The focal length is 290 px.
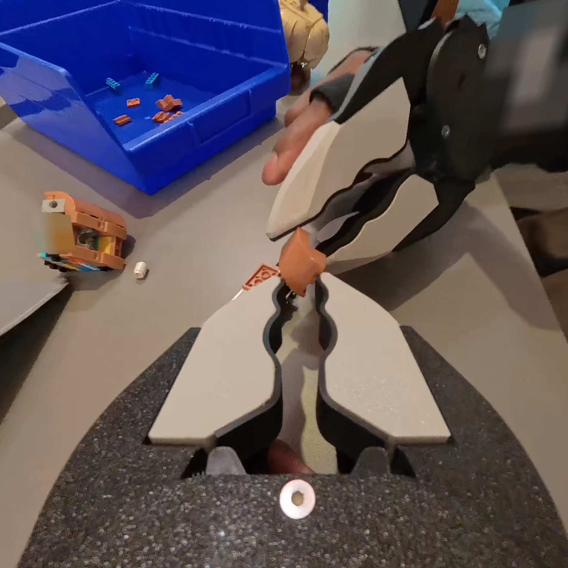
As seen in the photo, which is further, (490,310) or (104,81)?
(104,81)

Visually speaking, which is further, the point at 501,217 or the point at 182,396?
the point at 501,217

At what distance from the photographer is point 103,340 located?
0.197m

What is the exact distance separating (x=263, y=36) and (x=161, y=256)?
25.7cm

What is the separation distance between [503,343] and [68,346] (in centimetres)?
27.5

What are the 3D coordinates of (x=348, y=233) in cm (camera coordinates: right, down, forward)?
(3.3, -2.5, 14.9)

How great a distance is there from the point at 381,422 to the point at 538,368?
157 millimetres

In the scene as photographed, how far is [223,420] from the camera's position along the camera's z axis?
0.066 meters

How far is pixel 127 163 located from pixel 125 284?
10.3 cm

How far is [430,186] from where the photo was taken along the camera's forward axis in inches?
6.28

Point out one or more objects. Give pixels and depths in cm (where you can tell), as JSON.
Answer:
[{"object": "part-built brown model", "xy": [84, 234], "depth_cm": 22.0}, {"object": "flat reddish-brown plate", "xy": [261, 276]}, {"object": "grey table", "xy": [442, 309], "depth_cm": 18.6}, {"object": "small white cylinder", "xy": [139, 269], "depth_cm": 22.4}, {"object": "blue bin", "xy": [186, 147], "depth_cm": 27.6}]

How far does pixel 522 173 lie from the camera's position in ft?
1.161

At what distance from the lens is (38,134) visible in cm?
38.7

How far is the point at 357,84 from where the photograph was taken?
128mm

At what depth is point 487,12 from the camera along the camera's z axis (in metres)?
3.314

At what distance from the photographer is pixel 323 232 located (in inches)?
7.87

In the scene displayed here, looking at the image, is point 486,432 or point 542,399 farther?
point 542,399

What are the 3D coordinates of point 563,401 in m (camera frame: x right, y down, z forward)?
(0.151, 0.064, 0.145)
